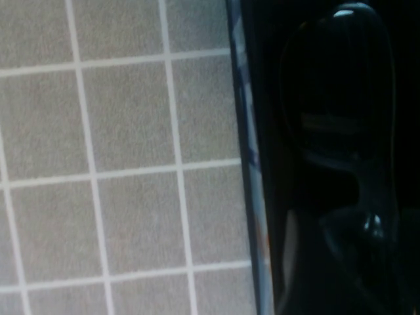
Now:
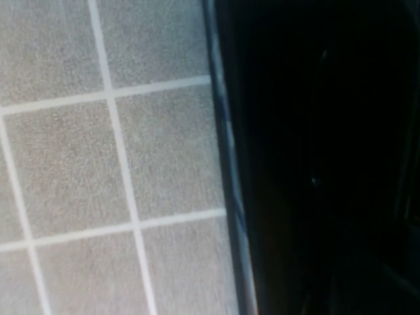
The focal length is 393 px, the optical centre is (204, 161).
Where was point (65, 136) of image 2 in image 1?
[129, 89]
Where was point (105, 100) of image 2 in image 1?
[163, 62]
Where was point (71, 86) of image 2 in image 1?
[138, 49]
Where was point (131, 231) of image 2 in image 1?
[175, 172]
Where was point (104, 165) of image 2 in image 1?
[158, 115]
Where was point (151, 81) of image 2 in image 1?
[201, 48]
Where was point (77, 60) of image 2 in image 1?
[144, 28]
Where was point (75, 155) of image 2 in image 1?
[136, 106]
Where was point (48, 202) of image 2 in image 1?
[111, 142]
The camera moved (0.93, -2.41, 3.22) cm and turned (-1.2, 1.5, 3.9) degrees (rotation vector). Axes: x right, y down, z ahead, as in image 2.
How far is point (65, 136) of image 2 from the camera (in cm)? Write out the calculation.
Same point in image 1: (129, 89)
Lens distortion: small
Corrected for the turn = (129, 89) rotated by (1.2, -1.5, -3.9) degrees = (113, 86)
Disparity in y = 86 - 136 = -50 px
Pixels from centre = 86 - 161 = -75 px
Depth = (focal length * move down - pixels from centre * move ahead) / disparity = (393 * (-2.41) - (-75) * 3.22) / (-50) = (-947.13 - (-241.5)) / (-50) = -705.63 / (-50) = 14.1 cm
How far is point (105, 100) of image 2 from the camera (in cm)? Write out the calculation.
Same point in image 1: (163, 62)
Lens distortion: small
Corrected for the turn = (163, 62) rotated by (1.2, -1.5, -3.9) degrees = (145, 56)
Disparity in y = 56 - 100 = -44 px
Pixels from centre = 56 - 161 = -105 px
Depth = (focal length * move down - pixels from centre * move ahead) / disparity = (393 * (-2.41) - (-105) * 3.22) / (-44) = (-947.13 - (-338.1)) / (-44) = -609.03 / (-44) = 13.8 cm
